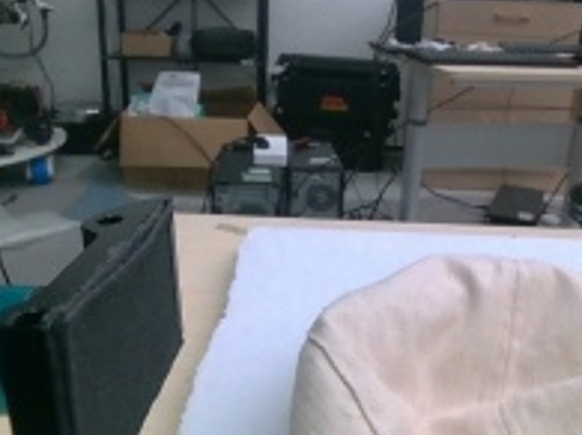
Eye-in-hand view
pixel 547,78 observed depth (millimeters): 1485
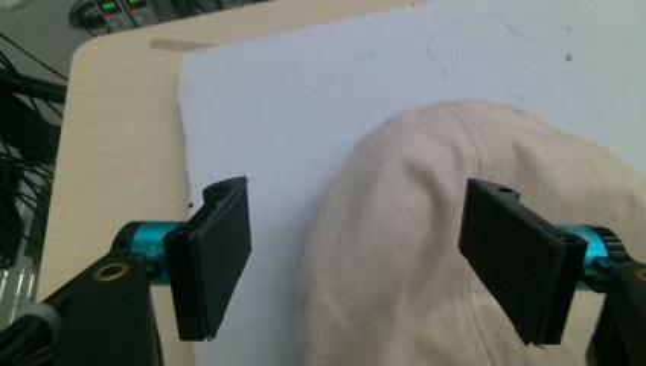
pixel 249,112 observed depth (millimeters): 224
